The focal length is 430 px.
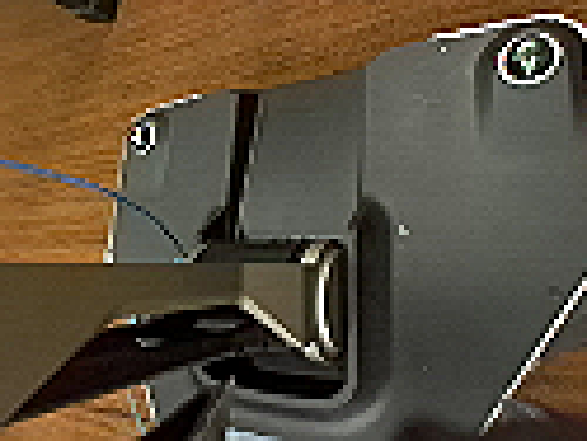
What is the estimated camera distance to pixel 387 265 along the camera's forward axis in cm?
46.0

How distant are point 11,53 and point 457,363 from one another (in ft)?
4.300

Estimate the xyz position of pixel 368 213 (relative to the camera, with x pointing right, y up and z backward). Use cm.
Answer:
(8.4, 0.8, -47.4)

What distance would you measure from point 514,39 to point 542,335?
29.3 centimetres

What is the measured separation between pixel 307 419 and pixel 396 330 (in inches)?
5.48

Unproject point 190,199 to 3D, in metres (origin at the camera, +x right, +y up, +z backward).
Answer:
(-0.147, 0.030, -0.611)

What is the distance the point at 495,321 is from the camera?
15.93 inches

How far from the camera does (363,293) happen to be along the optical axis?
46.5cm

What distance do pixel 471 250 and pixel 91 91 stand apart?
2.966 ft

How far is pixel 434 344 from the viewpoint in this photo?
0.424 m

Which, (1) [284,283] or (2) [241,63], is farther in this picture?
(2) [241,63]

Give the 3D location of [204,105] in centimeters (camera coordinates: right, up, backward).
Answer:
(-13.3, 17.3, -64.0)

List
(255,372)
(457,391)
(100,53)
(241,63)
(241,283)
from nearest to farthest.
(241,283), (457,391), (255,372), (241,63), (100,53)

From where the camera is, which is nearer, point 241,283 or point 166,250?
point 241,283

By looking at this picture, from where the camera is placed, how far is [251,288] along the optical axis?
343 millimetres

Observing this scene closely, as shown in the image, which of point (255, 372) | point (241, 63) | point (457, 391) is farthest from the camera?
point (241, 63)

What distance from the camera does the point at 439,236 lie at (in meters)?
0.442

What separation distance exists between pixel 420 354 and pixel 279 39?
0.532 m

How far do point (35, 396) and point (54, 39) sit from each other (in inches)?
43.68

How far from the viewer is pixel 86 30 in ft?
3.403

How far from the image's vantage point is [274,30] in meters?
0.712

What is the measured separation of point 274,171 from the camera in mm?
592

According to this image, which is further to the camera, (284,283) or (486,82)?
(486,82)
